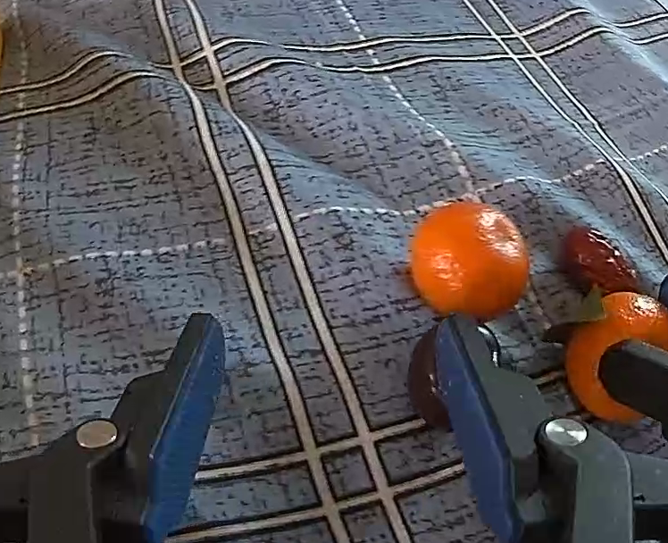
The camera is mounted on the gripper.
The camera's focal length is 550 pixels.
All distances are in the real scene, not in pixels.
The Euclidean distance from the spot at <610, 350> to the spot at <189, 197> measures 13.1 cm.
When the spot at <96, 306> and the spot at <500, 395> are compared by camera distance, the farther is the spot at <96, 306>.
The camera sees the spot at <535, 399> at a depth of 9.1 cm.
